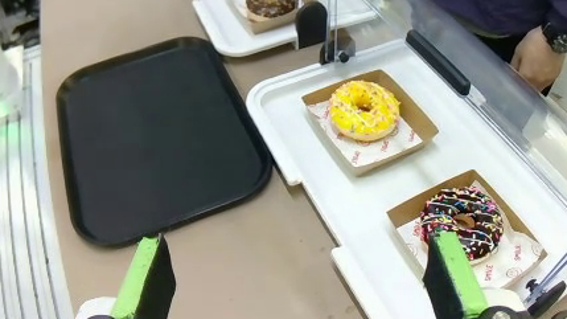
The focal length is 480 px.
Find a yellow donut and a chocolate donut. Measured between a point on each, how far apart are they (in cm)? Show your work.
Yellow donut: pixel (362, 107), depth ≈ 63.6 cm
Chocolate donut: pixel (268, 1), depth ≈ 81.3 cm
Offset in the image plane ≈ 23.2 cm
Depth offset = 81.3 - 63.6 = 17.7 cm
Distance = sqrt(offset in the image plane^2 + depth offset^2) = sqrt(23.2^2 + 17.7^2) = 29.2 cm
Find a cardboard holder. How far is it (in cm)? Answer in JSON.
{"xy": [413, 114], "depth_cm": 63.3}
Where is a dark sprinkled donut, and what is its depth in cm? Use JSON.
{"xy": [465, 211], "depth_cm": 50.2}
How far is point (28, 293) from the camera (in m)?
0.57
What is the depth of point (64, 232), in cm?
50.7
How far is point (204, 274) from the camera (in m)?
0.49
